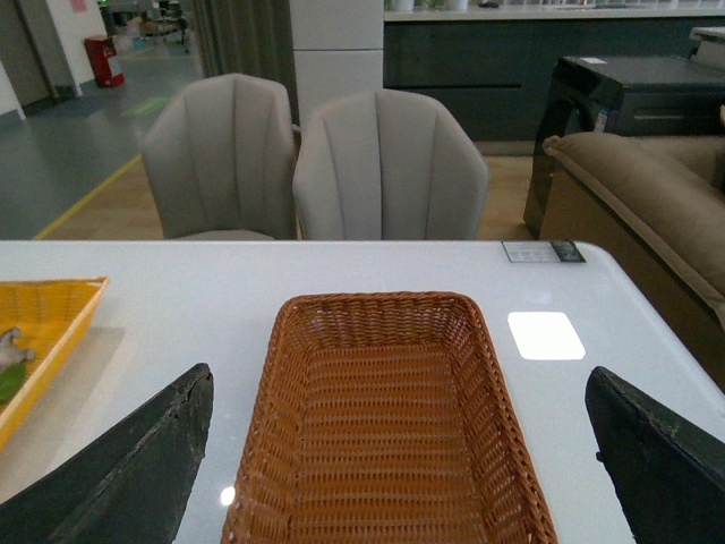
Right now, the basket at (383, 439) is 39 centimeters from the gripper tips.
